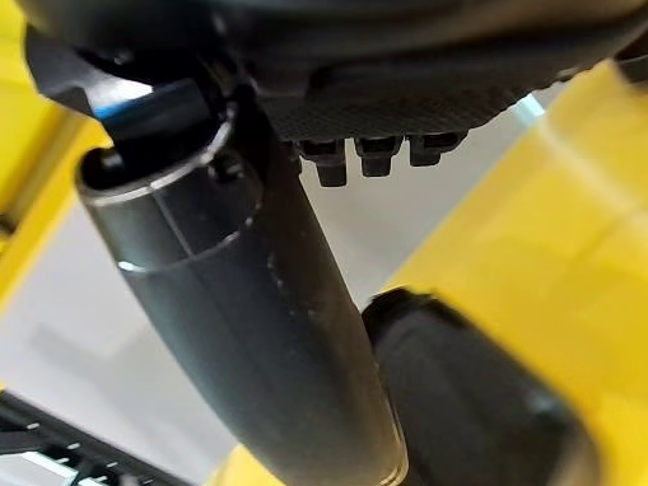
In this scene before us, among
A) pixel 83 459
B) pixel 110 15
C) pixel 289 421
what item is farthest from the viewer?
pixel 83 459

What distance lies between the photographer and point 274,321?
61 mm

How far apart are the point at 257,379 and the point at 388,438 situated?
4.3cm

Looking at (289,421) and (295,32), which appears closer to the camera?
(295,32)

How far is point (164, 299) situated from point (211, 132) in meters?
0.025

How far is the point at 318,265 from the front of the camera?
2.65 inches

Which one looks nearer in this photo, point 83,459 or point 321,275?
point 321,275

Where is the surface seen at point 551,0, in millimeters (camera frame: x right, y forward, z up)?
(29, 51, 31)

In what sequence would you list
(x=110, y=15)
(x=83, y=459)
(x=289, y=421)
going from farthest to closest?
(x=83, y=459)
(x=289, y=421)
(x=110, y=15)

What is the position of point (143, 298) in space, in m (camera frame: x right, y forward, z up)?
(-0.028, 0.060, -0.009)

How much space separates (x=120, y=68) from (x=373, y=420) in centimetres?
7.8

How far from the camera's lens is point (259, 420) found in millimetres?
71

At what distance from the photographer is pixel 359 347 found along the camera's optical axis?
7.7 cm

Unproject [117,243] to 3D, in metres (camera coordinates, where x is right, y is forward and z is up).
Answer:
(-0.029, 0.055, 0.000)

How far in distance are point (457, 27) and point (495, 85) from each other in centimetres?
1.5

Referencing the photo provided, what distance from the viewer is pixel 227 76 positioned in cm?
5.7

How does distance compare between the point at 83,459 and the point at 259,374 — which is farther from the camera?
the point at 83,459

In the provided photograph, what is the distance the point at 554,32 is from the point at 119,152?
0.207 ft

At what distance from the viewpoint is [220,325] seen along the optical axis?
0.195 feet

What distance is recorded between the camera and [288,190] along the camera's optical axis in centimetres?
6.2

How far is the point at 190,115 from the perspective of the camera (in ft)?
0.181

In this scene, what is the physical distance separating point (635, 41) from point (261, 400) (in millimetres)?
444

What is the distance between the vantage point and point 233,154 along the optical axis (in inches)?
2.11
